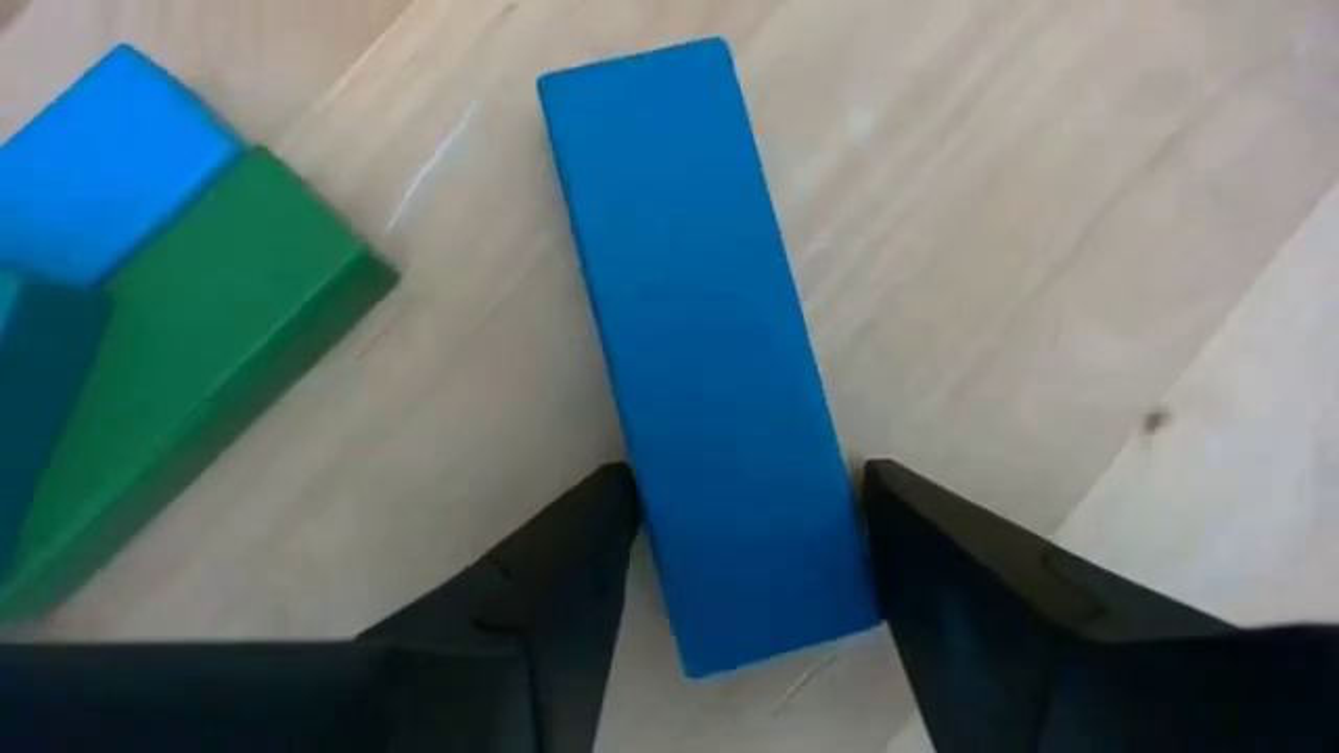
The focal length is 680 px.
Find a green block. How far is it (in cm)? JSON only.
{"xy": [258, 279], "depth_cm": 8.0}
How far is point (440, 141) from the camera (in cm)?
8.5
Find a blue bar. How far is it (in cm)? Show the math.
Position in the image: (714, 373)
Opposite edges: (635, 57), (785, 651)
Size in pixels = √((785 − 635)² + (651 − 57)²) = 613 px
Actual size ≈ 6.8 cm
Depth = focal length × actual size ÷ size in pixels = 680 × 6.8 ÷ 613 = 7.5 cm
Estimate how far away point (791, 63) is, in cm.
8.4
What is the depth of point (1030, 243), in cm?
8.1
